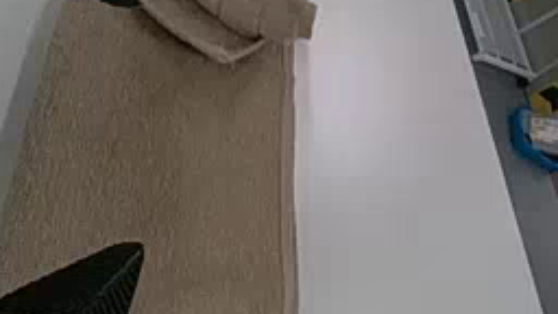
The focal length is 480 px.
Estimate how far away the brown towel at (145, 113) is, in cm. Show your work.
Actual size ~ 16.0 cm
Opposite edges: (34, 109), (291, 119)
Apparent size = sqrt((291 - 34)**2 + (119 - 109)**2) = 257 px
Depth = focal length * actual size / apparent size = 480 * 16.0 / 257 = 29.9 cm
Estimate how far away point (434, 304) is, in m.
0.363
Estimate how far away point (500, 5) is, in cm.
241.1
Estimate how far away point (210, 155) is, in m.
0.303
